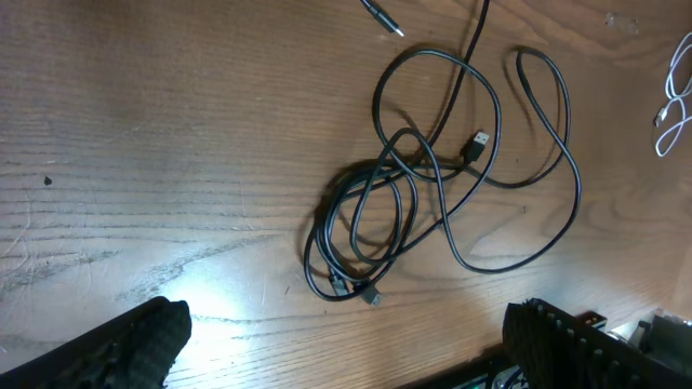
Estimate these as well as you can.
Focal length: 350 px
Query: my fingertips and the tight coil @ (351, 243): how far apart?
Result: approx. 20 centimetres
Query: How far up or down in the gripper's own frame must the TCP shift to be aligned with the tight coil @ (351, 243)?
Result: down: 9 centimetres
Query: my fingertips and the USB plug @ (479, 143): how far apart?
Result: approx. 29 centimetres
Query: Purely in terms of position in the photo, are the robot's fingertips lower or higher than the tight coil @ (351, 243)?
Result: lower
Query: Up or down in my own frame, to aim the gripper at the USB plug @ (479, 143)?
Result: down
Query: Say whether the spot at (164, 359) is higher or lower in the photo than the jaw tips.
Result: lower
